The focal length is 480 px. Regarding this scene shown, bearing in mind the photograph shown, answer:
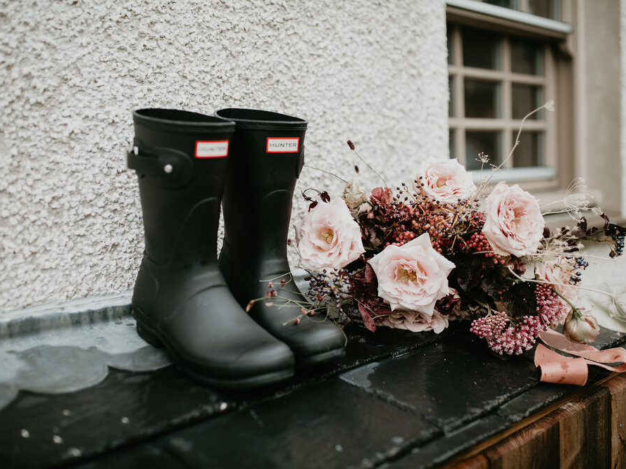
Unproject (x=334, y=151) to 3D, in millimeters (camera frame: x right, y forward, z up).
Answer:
(62, 1408, 246)

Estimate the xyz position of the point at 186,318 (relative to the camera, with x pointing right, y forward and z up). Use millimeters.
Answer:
(-221, 833, -147)

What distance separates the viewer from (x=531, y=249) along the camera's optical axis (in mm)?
996

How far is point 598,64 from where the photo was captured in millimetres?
2242

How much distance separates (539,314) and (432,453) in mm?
501

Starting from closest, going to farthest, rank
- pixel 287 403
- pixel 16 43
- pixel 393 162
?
1. pixel 287 403
2. pixel 16 43
3. pixel 393 162

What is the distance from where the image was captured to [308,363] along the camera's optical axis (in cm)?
83

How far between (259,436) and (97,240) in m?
0.61

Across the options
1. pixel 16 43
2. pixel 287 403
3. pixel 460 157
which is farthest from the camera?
pixel 460 157

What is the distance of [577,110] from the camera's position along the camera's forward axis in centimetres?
231

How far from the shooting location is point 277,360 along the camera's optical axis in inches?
29.7

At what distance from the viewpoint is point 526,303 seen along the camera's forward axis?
1038 millimetres

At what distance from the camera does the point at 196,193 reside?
2.76 feet

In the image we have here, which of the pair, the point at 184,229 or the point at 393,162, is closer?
the point at 184,229

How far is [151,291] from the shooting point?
902 mm

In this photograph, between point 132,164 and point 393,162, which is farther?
point 393,162

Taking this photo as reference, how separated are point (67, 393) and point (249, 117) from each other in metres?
0.63

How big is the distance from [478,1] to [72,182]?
5.87 ft

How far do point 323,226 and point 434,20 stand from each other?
0.97 meters

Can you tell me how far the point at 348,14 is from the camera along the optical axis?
1413mm

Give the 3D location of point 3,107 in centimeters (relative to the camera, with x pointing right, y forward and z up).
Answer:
(-60, 92, 25)

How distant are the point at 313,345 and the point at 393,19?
3.75 feet

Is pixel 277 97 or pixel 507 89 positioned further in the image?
pixel 507 89
